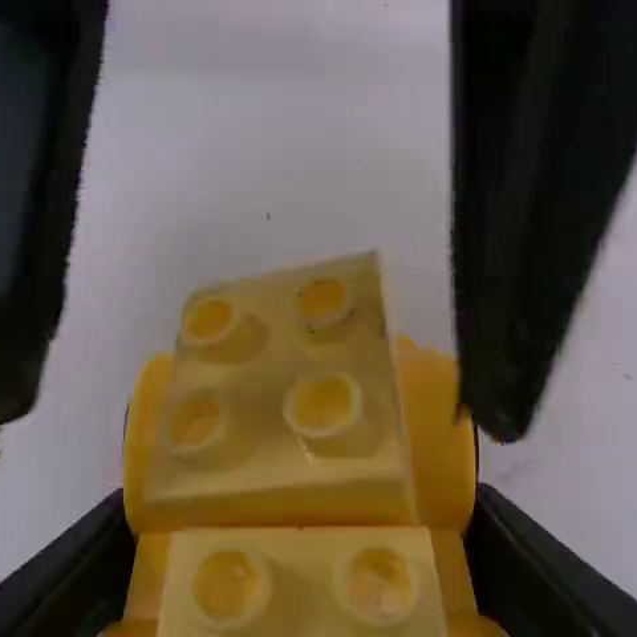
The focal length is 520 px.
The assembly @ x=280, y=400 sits 3 cm from the gripper's fingertips.
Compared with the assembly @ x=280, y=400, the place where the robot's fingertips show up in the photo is lower.
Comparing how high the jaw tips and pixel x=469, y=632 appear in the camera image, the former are higher.
